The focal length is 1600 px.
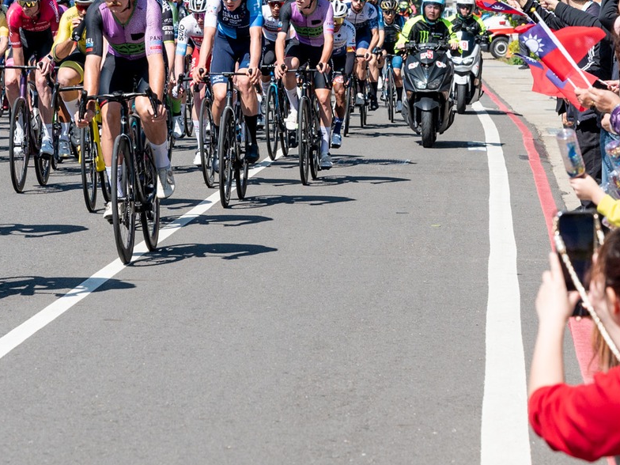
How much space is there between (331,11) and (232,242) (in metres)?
6.17

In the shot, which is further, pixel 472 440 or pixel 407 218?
pixel 407 218

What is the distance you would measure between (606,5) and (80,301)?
151 inches

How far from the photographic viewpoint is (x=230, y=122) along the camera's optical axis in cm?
1421

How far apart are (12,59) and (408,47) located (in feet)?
24.1

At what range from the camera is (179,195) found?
15121 millimetres

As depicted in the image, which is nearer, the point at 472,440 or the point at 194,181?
the point at 472,440

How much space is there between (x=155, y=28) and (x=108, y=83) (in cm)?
59

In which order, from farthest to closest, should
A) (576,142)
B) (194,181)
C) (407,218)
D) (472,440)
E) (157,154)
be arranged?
1. (194,181)
2. (407,218)
3. (157,154)
4. (576,142)
5. (472,440)

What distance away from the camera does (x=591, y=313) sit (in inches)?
142

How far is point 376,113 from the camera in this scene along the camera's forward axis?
2933 centimetres

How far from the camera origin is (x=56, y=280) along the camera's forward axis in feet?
33.8

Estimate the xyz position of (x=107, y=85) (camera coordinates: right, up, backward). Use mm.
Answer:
(-1481, 1077, -11663)

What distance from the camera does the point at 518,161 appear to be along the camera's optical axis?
19284 millimetres

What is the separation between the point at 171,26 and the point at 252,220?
8.90 metres

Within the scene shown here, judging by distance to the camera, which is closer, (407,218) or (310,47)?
(407,218)

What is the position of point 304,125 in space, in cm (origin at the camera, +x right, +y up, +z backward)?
(-6, 109, -1634)

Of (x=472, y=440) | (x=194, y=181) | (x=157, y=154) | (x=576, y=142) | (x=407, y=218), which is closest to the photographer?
(x=472, y=440)

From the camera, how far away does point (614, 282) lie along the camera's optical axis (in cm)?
334

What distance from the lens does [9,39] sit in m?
17.1

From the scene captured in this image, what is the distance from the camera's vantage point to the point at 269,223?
1322cm

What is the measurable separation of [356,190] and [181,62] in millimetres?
2451

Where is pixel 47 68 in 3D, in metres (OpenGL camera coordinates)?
(-2.68, 1.68, -16.31)
